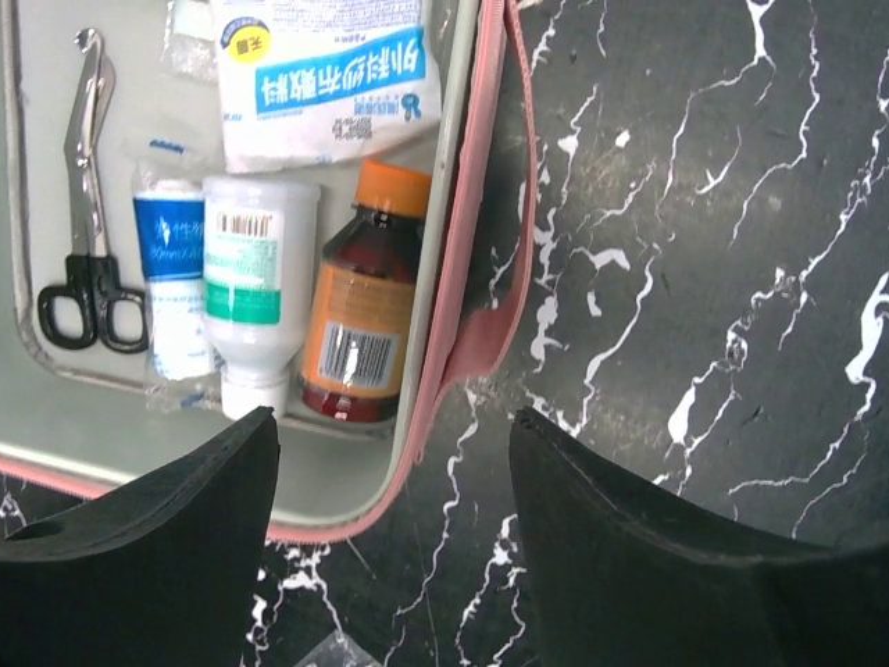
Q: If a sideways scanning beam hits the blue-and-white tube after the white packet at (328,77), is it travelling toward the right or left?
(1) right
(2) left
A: 2
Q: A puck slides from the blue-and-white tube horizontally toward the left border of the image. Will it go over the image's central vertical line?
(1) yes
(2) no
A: 2
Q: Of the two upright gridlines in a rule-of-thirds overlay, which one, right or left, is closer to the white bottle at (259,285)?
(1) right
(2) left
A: 2
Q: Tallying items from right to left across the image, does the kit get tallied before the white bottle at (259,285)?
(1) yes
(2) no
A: 1
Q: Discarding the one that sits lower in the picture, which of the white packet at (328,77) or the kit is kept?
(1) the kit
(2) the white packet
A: 2
